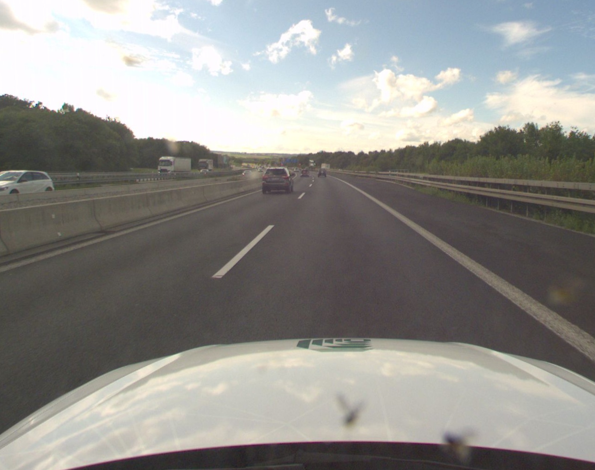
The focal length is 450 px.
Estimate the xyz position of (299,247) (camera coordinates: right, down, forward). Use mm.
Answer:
(64, 209, 9101)

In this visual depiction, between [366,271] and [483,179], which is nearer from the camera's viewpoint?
[366,271]

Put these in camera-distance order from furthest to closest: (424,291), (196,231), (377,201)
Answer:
(377,201)
(196,231)
(424,291)

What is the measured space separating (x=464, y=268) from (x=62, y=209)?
929 cm

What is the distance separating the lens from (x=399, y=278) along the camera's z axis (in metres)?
6.28

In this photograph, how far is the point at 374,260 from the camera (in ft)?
24.7

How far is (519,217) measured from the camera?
524 inches

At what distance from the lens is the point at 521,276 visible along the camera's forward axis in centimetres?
624

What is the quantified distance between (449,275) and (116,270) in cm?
507

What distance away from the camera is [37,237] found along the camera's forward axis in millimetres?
10178

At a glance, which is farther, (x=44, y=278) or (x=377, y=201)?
(x=377, y=201)

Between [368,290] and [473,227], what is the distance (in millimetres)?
6708

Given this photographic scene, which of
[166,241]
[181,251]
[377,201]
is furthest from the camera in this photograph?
[377,201]

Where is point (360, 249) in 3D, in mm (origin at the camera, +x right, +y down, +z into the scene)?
(1224, 243, 8661)

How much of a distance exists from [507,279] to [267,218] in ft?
30.5

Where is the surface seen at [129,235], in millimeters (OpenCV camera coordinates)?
(-3994, -37, 11311)

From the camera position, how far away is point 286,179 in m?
28.0

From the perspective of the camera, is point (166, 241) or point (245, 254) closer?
point (245, 254)

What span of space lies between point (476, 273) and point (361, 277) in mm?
1625

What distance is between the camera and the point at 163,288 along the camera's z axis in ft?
20.4

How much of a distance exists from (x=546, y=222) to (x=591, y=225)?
1.57 m

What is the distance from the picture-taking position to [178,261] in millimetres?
8088

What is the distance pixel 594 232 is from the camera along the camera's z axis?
34.9 ft
